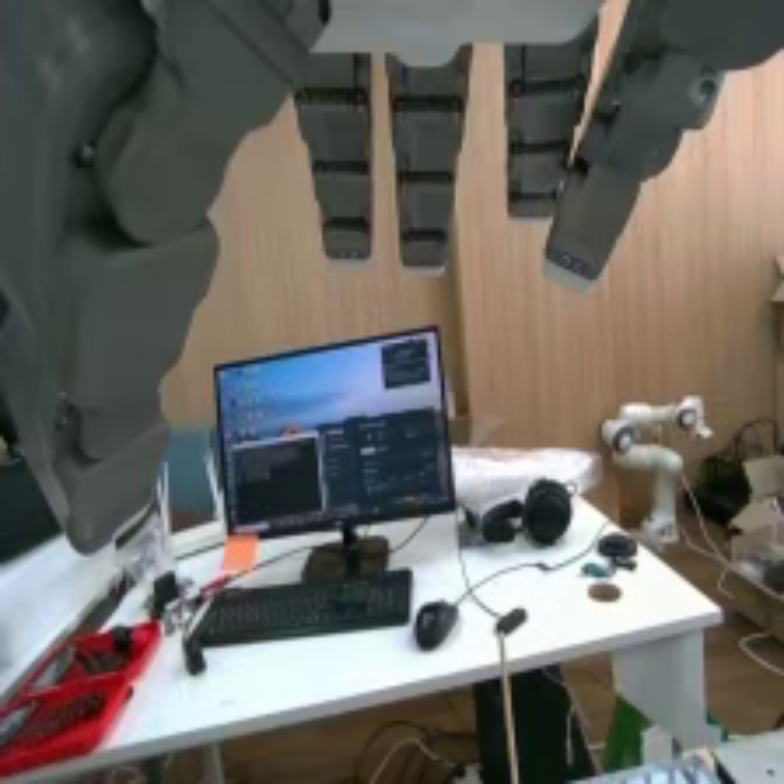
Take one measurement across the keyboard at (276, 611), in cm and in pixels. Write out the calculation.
Physical size ≈ 43.1 cm
Edge pixels: (202, 620), (411, 597)
Apparent size = √((411 − 202)² + (620 − 597)²) = 210 px
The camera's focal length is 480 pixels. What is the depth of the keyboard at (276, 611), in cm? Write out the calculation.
Depth = focal length × physical size / apparent size = 480 × 43.1 / 210 = 98.5 cm
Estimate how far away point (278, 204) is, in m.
2.772
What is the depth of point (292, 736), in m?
1.788
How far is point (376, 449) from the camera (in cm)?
110.5
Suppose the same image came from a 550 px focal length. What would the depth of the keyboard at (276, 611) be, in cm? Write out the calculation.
Depth = focal length × physical size / apparent size = 550 × 43.1 / 210 = 112.9 cm
